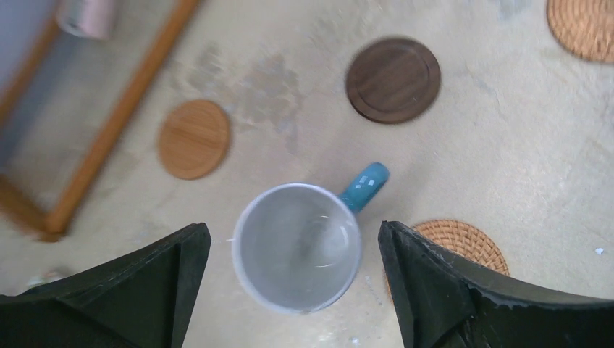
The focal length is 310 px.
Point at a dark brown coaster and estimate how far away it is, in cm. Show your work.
Location: (393, 80)
Edges: (346, 80), (440, 80)
Apparent size = 440 - 346 = 94 px
Real size ≈ 8.8 cm
Distance from the camera = focal length · real size / apparent size = 310 · 8.8 / 94 = 29.0 cm
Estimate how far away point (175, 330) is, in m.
0.111
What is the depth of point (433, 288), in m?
0.092
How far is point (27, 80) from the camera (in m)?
0.401
